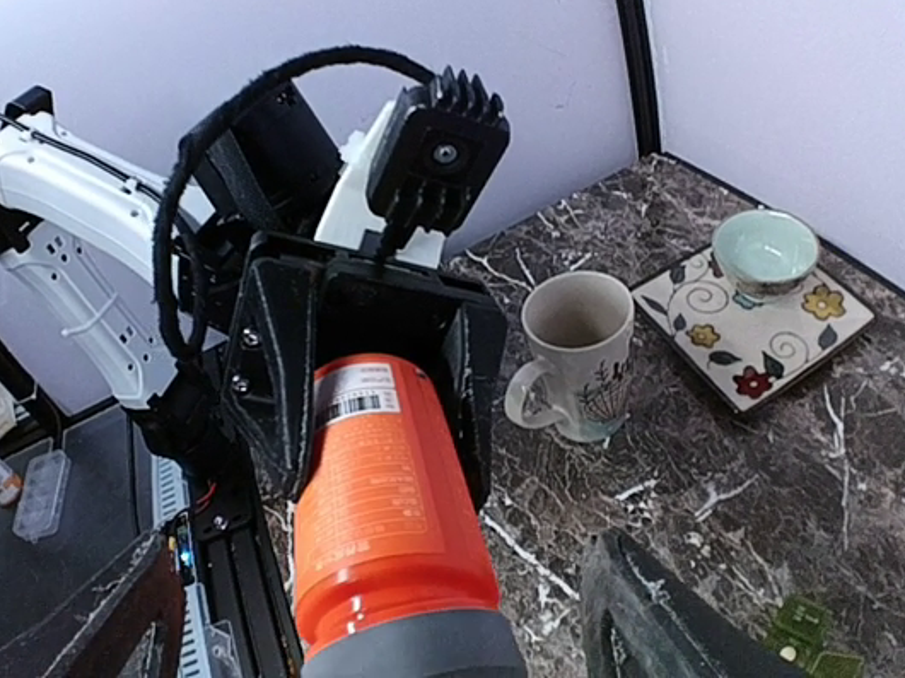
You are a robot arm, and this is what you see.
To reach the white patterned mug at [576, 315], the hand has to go right.
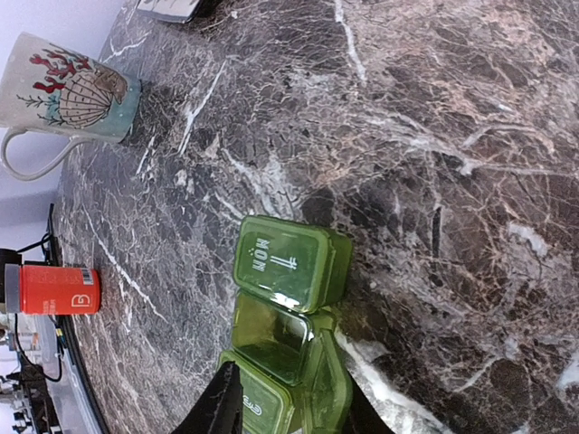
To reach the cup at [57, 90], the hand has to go left.
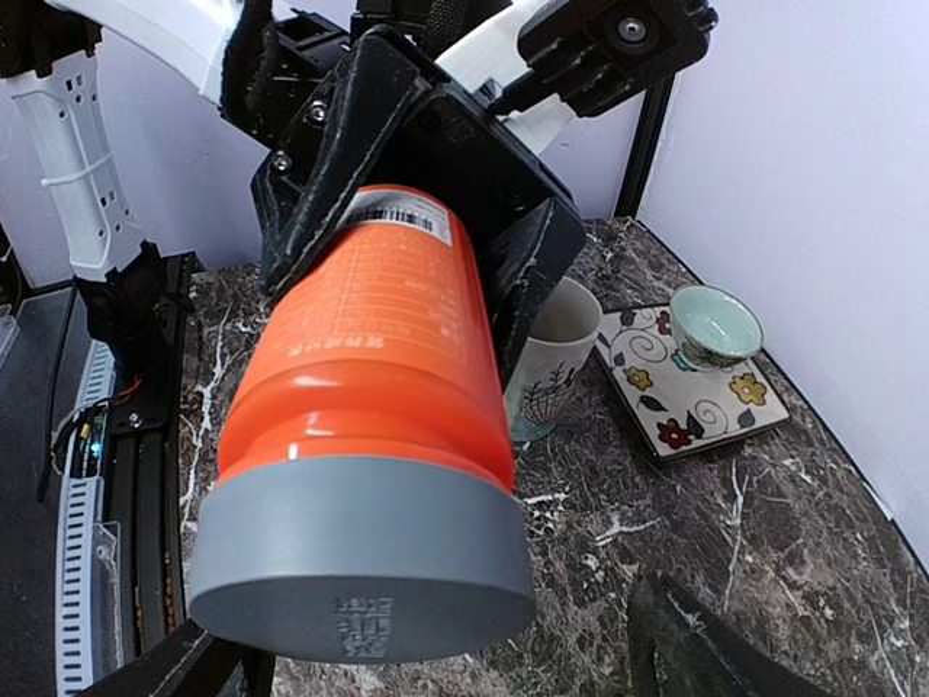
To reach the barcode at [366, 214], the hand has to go left.
